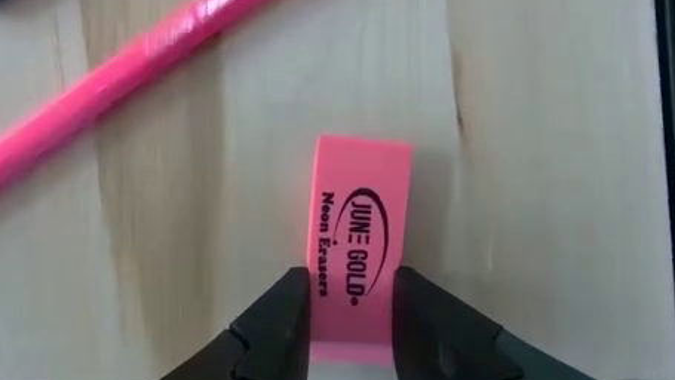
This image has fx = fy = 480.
1. Not the pixel distance, the real one: how far is the pink eraser at x=358, y=245 from the pink pencil at x=86, y=94, in cm?
around 6.6 centimetres
2. Quick one: depth of the pink pencil at x=86, y=94, in cm?
around 10.0 centimetres
3. the camera and the surface at x=8, y=312 more than 5.5 centimetres apart? Reply YES or NO.
YES
4. What's the z-distance of the pink eraser at x=358, y=245 from the camera, in cm?
around 10.2 centimetres
5. depth of the surface at x=619, y=259
Answer in cm.
around 11.6 centimetres
